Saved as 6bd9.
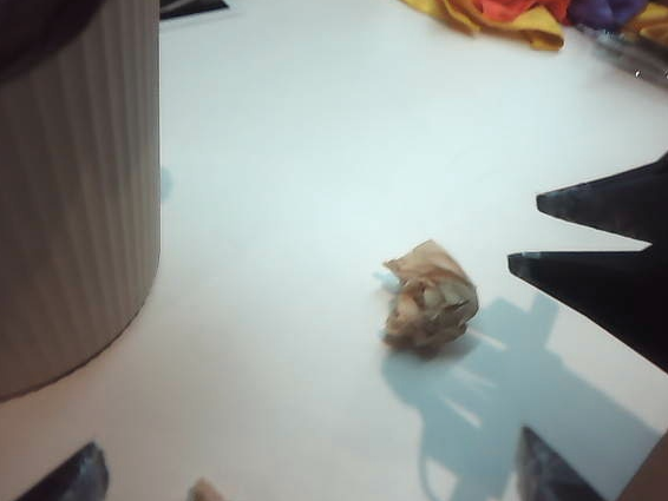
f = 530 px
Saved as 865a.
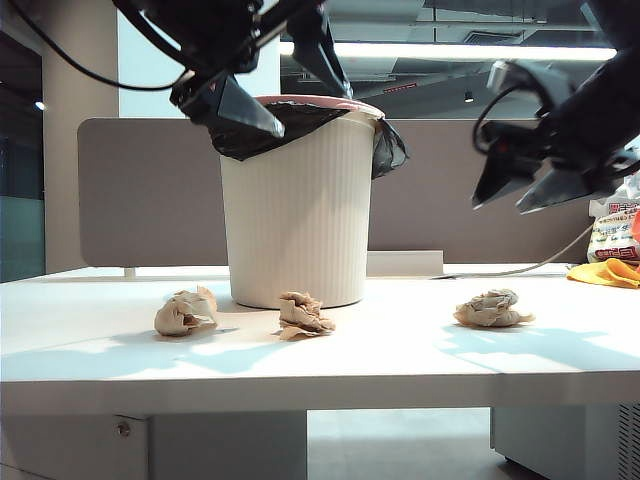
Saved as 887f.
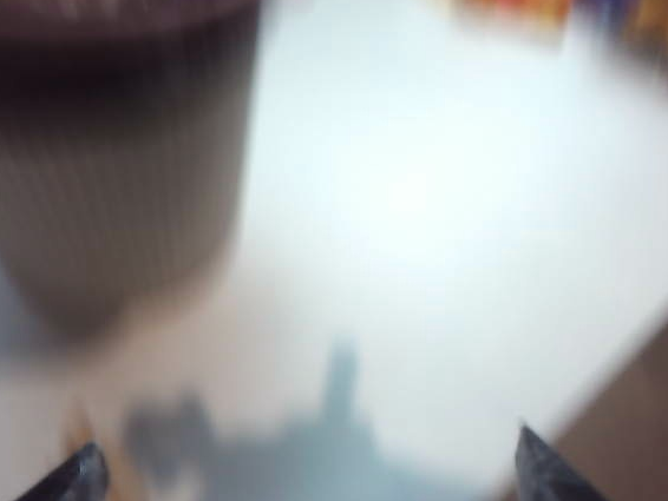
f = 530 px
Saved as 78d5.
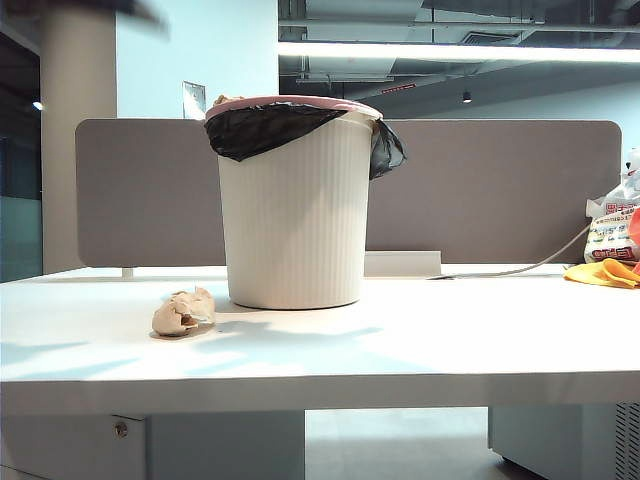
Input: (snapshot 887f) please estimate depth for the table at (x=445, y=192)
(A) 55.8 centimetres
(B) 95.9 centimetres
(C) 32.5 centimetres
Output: (A) 55.8 centimetres
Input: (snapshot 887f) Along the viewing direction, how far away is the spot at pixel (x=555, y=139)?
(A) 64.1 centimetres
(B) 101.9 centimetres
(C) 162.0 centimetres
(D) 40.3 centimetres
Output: (A) 64.1 centimetres
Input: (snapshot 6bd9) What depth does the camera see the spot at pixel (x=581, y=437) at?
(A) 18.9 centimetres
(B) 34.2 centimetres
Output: (B) 34.2 centimetres
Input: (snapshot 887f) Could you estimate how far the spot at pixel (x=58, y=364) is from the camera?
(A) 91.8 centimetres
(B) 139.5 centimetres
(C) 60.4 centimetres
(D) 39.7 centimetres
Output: (D) 39.7 centimetres
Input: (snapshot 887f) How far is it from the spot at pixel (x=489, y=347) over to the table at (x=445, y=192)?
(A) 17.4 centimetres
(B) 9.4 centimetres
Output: (A) 17.4 centimetres
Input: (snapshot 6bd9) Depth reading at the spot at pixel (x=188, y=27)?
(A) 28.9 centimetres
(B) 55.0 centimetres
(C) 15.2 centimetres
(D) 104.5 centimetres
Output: (B) 55.0 centimetres
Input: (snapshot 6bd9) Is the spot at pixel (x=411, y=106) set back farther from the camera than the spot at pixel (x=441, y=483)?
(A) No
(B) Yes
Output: (B) Yes
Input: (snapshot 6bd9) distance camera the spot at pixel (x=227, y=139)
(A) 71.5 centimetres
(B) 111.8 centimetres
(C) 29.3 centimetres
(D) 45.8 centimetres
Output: (D) 45.8 centimetres
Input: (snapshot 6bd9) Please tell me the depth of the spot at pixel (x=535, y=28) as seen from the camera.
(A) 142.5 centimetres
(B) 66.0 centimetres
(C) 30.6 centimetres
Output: (B) 66.0 centimetres
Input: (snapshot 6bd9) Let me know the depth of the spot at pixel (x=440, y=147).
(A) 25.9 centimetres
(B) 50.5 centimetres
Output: (B) 50.5 centimetres
